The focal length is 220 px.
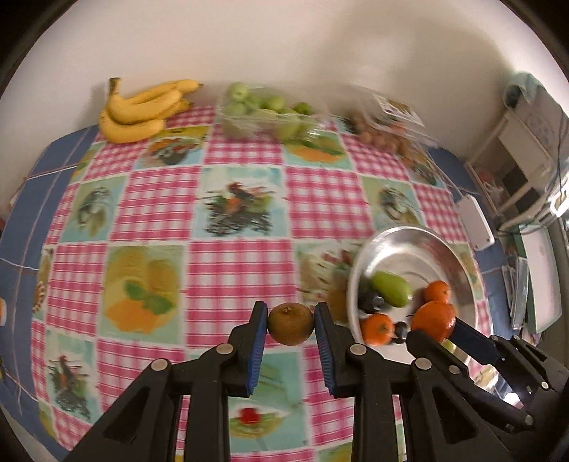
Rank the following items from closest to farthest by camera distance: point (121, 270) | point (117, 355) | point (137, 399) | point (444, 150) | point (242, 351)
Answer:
1. point (137, 399)
2. point (242, 351)
3. point (117, 355)
4. point (121, 270)
5. point (444, 150)

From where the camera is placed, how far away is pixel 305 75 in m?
0.335

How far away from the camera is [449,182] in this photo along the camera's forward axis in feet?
1.246

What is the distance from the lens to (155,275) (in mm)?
215

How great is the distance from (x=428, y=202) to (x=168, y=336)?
46.0 cm

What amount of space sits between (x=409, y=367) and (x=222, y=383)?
0.226ft

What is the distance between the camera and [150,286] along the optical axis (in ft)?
0.686

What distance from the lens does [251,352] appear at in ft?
0.251

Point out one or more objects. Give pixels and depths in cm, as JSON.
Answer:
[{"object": "pink checked tablecloth", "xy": [238, 220], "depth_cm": 26.3}, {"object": "bananas", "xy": [142, 109], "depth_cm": 25.8}]

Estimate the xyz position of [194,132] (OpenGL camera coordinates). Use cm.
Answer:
(-16.8, 21.1, -32.4)

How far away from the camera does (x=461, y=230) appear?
1.118ft

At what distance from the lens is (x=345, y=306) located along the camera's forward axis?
9.42 inches

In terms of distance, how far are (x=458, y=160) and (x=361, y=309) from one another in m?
0.631

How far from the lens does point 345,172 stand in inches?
12.97

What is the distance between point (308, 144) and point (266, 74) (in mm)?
182

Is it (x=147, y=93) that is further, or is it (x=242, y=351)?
(x=147, y=93)

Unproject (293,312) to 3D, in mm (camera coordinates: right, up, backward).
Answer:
(3, -33, -114)

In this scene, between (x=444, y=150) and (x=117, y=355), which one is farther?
(x=444, y=150)
